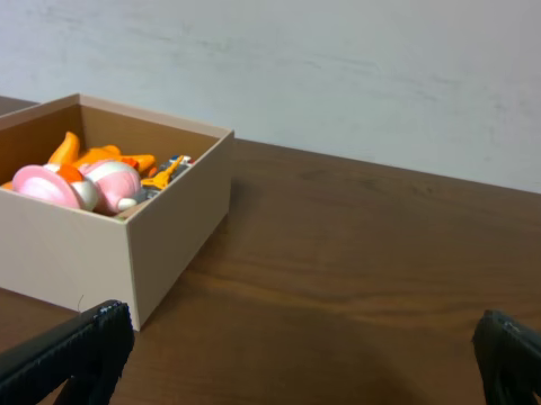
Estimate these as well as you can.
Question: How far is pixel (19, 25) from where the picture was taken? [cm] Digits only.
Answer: 60.2

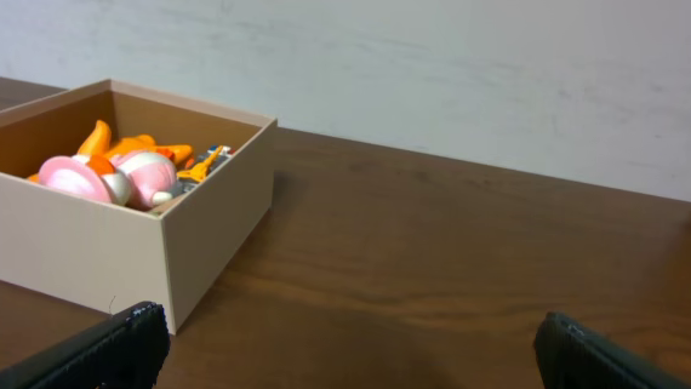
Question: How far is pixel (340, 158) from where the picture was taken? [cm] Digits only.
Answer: 56.0

